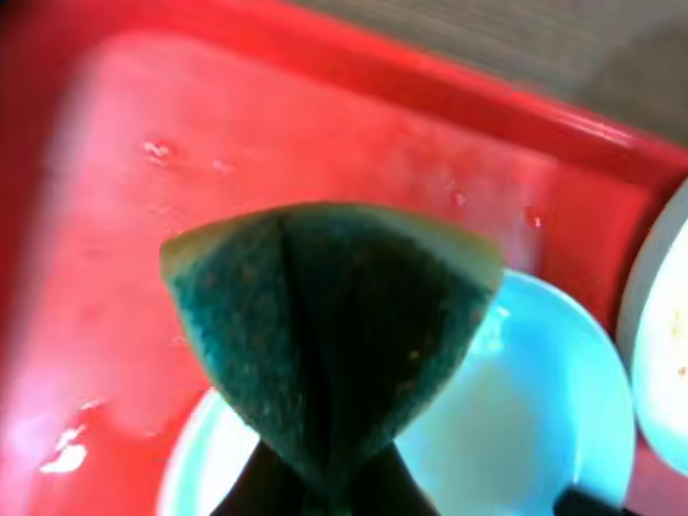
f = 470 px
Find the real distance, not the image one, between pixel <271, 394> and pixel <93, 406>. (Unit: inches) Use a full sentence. From pixel <271, 394> to pixel <93, 406> it is 5.1 inches.
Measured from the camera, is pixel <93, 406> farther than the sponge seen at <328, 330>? yes
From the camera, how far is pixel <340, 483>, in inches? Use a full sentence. The camera sees pixel <340, 483> at a depth of 2.6 inches.
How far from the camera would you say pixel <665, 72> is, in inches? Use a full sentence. The camera sees pixel <665, 72> at a depth of 7.8 inches.
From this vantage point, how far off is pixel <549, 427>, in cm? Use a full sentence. The range from the camera to pixel <549, 427> is 21.3 centimetres.
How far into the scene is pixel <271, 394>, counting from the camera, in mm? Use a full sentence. Pixel <271, 394> appears at a camera distance of 67 millimetres.
